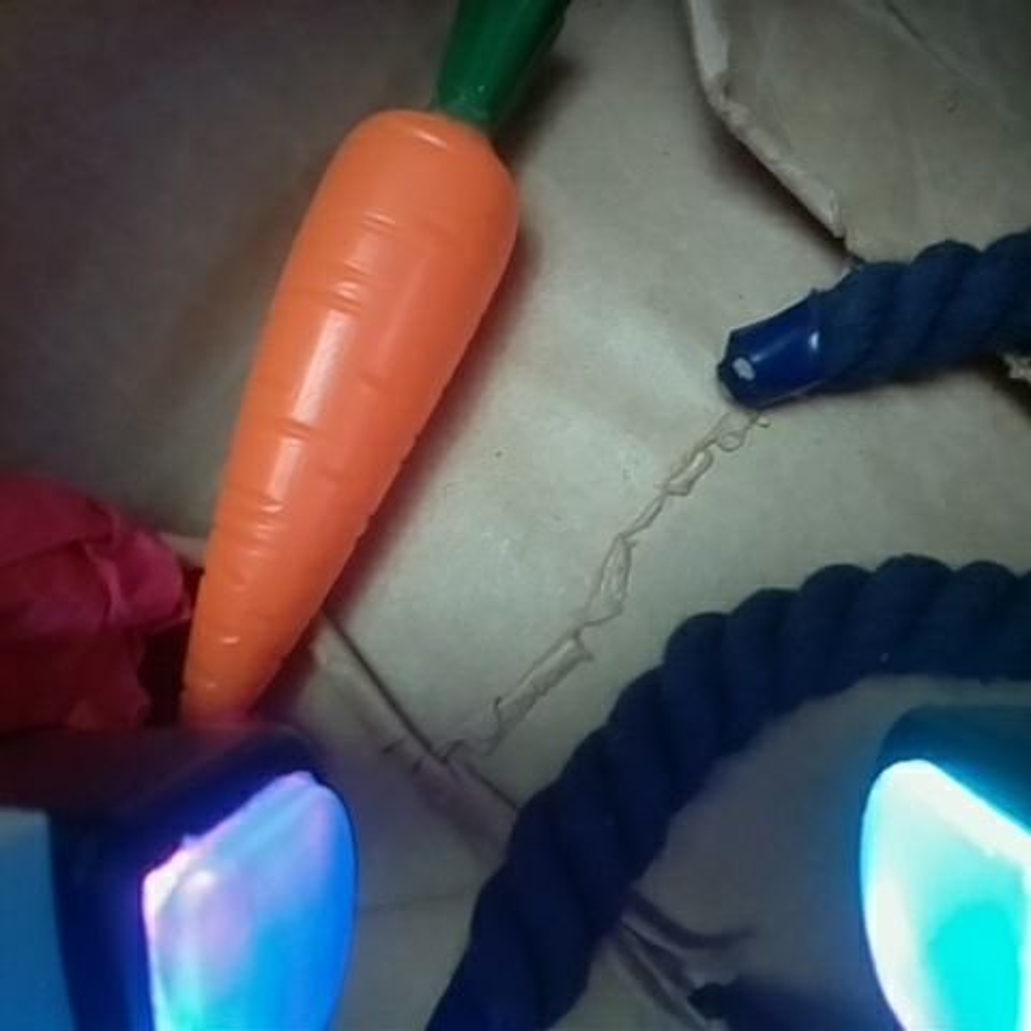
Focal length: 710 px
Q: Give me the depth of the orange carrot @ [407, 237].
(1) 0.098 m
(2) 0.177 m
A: (1)
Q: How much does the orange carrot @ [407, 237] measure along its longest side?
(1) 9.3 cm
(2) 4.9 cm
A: (1)
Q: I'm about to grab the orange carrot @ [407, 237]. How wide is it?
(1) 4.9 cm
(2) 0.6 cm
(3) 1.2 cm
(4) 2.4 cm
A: (4)
